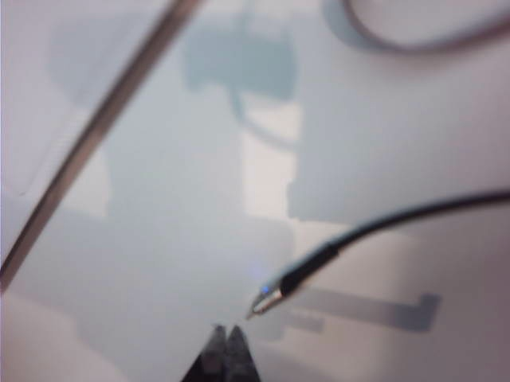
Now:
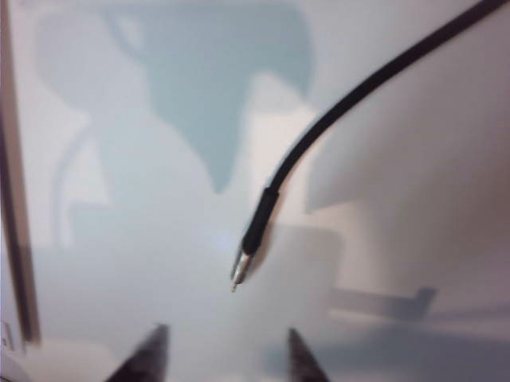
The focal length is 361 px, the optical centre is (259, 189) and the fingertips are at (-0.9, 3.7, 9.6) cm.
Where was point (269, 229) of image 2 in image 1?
[310, 277]
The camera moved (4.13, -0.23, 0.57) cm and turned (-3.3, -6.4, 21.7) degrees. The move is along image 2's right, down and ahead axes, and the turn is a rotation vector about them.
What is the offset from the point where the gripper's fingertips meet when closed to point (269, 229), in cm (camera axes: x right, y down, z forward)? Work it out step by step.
Same point in image 1: (310, 277)
Lens distortion: small
Without the rotation = (310, 277) rotated by (3.3, 6.4, -21.7) degrees = (376, 225)
Shift in x = 376 - 269 = 107 px
Pixels from centre = 376 - 259 = 117 px
Depth = (focal length * move right - pixels from centre * move ahead) / shift = (361 * 4.13 - 117 * 0.57) / 107 = (1490.93 - 66.69) / 107 = 1424.24 / 107 = 13.3 cm
Right of the camera = (x - centre x) * depth / focal length = (269 - 259) * 13.3 / 361 = 0.4 cm
Down from the camera = (y - centre y) * depth / focal length = (229 - 189) * 13.3 / 361 = 1.5 cm
Offset = (right, down, depth) - fingertips = (0.4, 1.5, 13.3) - (-0.9, 3.7, 9.6) = (1.3, -2.2, 3.7) cm
Between the fingers? no
